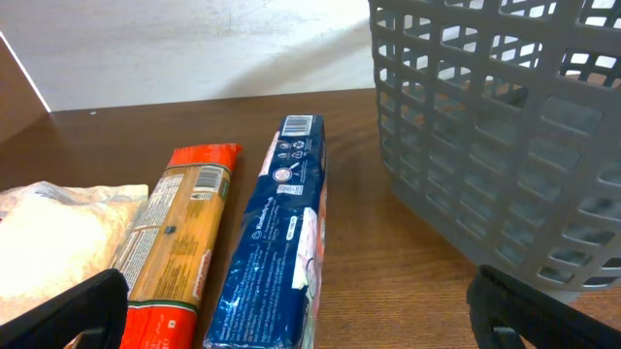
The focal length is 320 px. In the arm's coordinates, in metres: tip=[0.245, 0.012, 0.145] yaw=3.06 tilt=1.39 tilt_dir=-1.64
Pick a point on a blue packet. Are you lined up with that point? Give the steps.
Blue packet: pixel (277, 233)
Where the gripper would land, going straight down: below the picture
Offset right in the picture ≈ -0.031 m
Offset up in the picture ≈ 0.104 m
Picture right, in the arm's axes = (cos(yaw), sin(yaw)) = (cos(3.06), sin(3.06)) = (-0.997, 0.082)
Picture up, in the arm's axes = (-sin(yaw), cos(yaw)) = (-0.082, -0.997)
Move = offset right × picture right + offset up × picture up = -0.031 × (-0.997, 0.082) + 0.104 × (-0.082, -0.997) = (0.022, -0.106) m
New position = tip + move = (0.245, 0.012) + (0.022, -0.106) = (0.267, -0.094) m
Length of the move = √(0.022² + (-0.106)²) = 0.108 m
Lined up (within 0.02 m)? 0.108 ≥ 0.02, so no
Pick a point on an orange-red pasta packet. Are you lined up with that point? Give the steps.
Orange-red pasta packet: pixel (176, 233)
Where the gripper would land, going straight down: below the picture
Offset right in the picture ≈ -0.139 m
Offset up in the picture ≈ 0.151 m
Picture right, in the arm's axes = (cos(yaw), sin(yaw)) = (cos(3.06), sin(3.06)) = (-0.997, 0.082)
Picture up, in the arm's axes = (-sin(yaw), cos(yaw)) = (-0.082, -0.997)
Move = offset right × picture right + offset up × picture up = -0.139 × (-0.997, 0.082) + 0.151 × (-0.082, -0.997) = (0.126, -0.162) m
New position = tip + move = (0.245, 0.012) + (0.126, -0.162) = (0.371, -0.150) m
Length of the move = √(0.126² + (-0.162)²) = 0.205 m
Lined up (within 0.02 m)? 0.205 ≥ 0.02, so no
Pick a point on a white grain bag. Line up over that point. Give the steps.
White grain bag: pixel (49, 243)
Where the gripper would land, going straight down: below the picture
Offset right in the picture ≈ -0.243 m
Offset up in the picture ≈ 0.130 m
Picture right, in the arm's axes = (cos(yaw), sin(yaw)) = (cos(3.06), sin(3.06)) = (-0.997, 0.082)
Picture up, in the arm's axes = (-sin(yaw), cos(yaw)) = (-0.082, -0.997)
Move = offset right × picture right + offset up × picture up = -0.243 × (-0.997, 0.082) + 0.130 × (-0.082, -0.997) = (0.232, -0.150) m
New position = tip + move = (0.245, 0.012) + (0.232, -0.150) = (0.477, -0.138) m
Length of the move = √(0.232² + (-0.150)²) = 0.276 m
Lined up before the move (within 0.02 m)? 0.276 ≥ 0.02, so no
